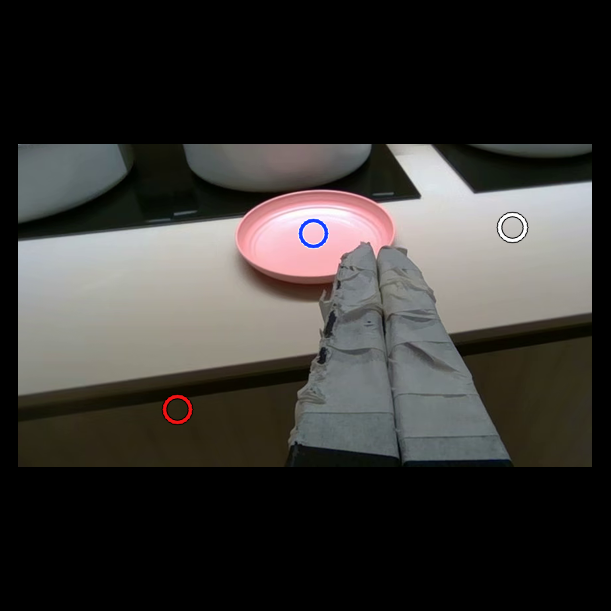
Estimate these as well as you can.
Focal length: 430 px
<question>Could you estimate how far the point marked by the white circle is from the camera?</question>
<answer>About 55.2 cm.</answer>
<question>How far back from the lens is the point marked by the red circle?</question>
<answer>About 43.8 cm.</answer>
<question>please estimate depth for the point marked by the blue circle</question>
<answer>About 55.9 cm.</answer>
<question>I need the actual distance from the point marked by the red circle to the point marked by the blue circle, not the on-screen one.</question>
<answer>About 26.6 cm.</answer>
